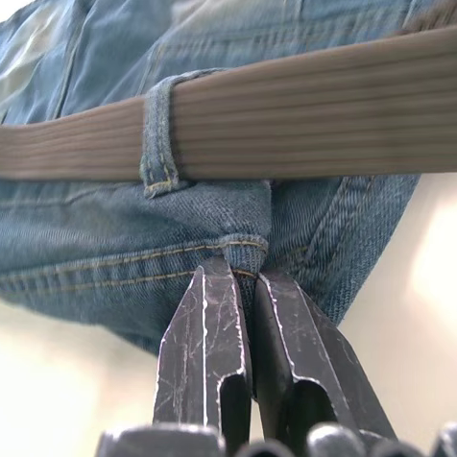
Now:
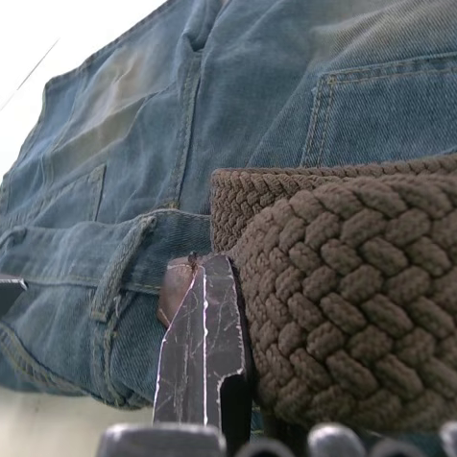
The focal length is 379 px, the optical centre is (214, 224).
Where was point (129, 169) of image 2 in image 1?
[22, 115]
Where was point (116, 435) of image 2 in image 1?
on the gripper
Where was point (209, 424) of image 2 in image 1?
on the gripper
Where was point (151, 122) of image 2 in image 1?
[46, 75]
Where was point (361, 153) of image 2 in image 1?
hidden
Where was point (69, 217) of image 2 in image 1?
out of view
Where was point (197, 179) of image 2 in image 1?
hidden
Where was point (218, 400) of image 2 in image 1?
on the gripper
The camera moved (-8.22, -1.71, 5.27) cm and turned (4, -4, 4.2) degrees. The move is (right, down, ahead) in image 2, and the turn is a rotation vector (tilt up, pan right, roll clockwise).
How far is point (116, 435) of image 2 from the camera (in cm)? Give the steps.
Match in image 1: it moves with the camera, so can't triangulate
Depth by eye ≈ 4.8 cm
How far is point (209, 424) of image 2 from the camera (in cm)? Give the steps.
Match in image 1: it moves with the camera, so can't triangulate
Depth by eye ≈ 5.3 cm
